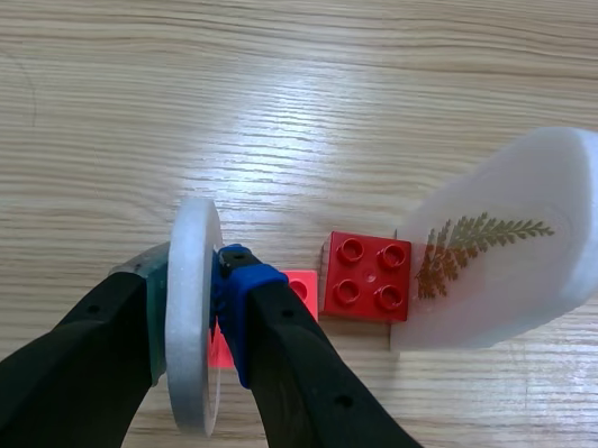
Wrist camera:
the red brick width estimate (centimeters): 3.3
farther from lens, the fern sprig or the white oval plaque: fern sprig
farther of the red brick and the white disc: red brick
